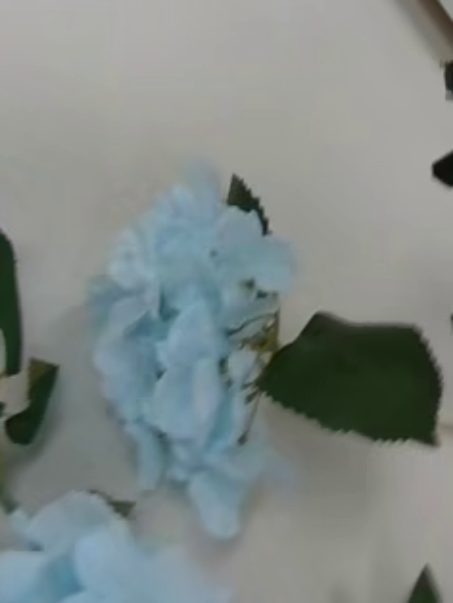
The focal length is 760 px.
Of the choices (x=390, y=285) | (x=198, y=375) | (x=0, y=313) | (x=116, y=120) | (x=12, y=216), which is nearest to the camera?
(x=0, y=313)

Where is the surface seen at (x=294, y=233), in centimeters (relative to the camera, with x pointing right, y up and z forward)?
(4.5, 4.4, 49.0)

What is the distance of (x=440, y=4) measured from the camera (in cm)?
64.2

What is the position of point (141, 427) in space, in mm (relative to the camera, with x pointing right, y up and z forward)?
(-41, -61, 374)

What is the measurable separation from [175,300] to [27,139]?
0.130 metres

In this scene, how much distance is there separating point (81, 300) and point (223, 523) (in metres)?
0.135

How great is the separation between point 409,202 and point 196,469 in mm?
283

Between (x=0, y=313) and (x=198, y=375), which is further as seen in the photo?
(x=198, y=375)

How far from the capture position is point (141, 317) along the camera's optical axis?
0.361 metres

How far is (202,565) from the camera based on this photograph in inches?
15.04

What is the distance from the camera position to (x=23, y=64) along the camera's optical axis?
424mm

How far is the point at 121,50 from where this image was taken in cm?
46.3

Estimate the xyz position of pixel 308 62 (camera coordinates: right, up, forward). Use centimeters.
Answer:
(6.0, 17.6, 55.2)

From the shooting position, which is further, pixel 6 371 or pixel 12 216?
pixel 12 216

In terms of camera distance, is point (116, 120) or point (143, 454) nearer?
point (143, 454)

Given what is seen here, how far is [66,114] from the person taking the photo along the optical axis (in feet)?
1.404

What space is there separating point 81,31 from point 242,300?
0.679 feet

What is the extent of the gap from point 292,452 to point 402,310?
0.480ft

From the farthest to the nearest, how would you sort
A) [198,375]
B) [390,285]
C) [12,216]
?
[390,285], [12,216], [198,375]

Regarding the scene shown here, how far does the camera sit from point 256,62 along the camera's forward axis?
0.522 meters

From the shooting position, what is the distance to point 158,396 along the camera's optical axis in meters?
0.342

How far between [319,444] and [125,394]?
0.137m

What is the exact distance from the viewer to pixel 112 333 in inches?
14.36
